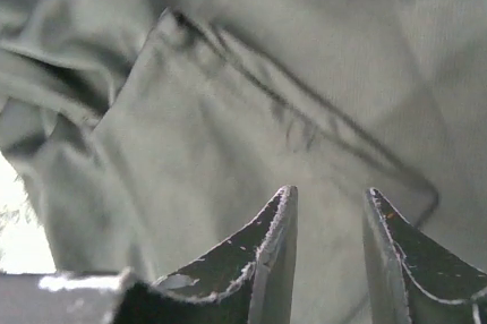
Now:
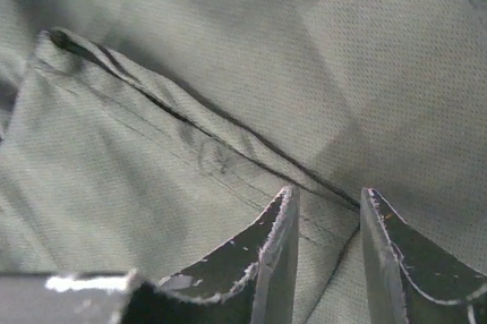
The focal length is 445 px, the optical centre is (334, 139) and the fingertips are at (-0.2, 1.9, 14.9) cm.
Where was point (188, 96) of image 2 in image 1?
[284, 77]
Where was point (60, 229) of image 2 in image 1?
[151, 188]
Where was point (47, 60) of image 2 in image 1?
[165, 35]
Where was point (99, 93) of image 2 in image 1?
[204, 68]
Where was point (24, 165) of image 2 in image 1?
[128, 128]
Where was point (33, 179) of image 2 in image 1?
[134, 141]
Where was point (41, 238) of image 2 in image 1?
[133, 195]
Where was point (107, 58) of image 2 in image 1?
[215, 37]
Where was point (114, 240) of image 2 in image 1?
[199, 203]
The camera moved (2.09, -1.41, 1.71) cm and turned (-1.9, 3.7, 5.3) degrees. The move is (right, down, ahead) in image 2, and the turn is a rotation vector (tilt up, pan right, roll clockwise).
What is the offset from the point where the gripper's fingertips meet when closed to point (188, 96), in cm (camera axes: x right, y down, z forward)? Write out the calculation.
Match in image 1: (284, 77)
Lens distortion: small
Without the rotation = (284, 77) rotated by (1.9, -3.7, -5.3) degrees = (248, 68)
Disparity in x = 248 - 188 = 60 px
Pixels from centre = 248 - 334 = -86 px
Depth = (focal length * move right - pixels from centre * move ahead) / disparity = (445 * 2.09 - (-86) * 1.71) / 60 = (930.05 - (-147.06)) / 60 = 1077.11 / 60 = 18.0 cm
Right of the camera = (x - centre x) * depth / focal length = (188 - 334) * 18.0 / 445 = -5.9 cm
Down from the camera = (y - centre y) * depth / focal length = (96 - 139) * 18.0 / 445 = -1.7 cm
Offset = (right, down, depth) - fingertips = (-5.9, -1.7, 18.0) - (-0.2, 1.9, 14.9) = (-5.7, -3.6, 3.1) cm
Between the fingers? no
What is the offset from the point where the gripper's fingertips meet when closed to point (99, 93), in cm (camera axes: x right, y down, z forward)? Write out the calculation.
Match in image 1: (204, 68)
Lens distortion: small
Without the rotation = (204, 68) rotated by (1.9, -3.7, -5.3) degrees = (164, 65)
Disparity in x = 164 - 99 = 65 px
Pixels from centre = 164 - 334 = -170 px
Depth = (focal length * move right - pixels from centre * move ahead) / disparity = (445 * 2.09 - (-170) * 1.71) / 65 = (930.05 - (-290.7)) / 65 = 1220.75 / 65 = 18.8 cm
Right of the camera = (x - centre x) * depth / focal length = (99 - 334) * 18.8 / 445 = -9.9 cm
Down from the camera = (y - centre y) * depth / focal length = (93 - 139) * 18.8 / 445 = -1.9 cm
Offset = (right, down, depth) - fingertips = (-9.9, -1.9, 18.8) - (-0.2, 1.9, 14.9) = (-9.7, -3.8, 3.9) cm
Between the fingers? no
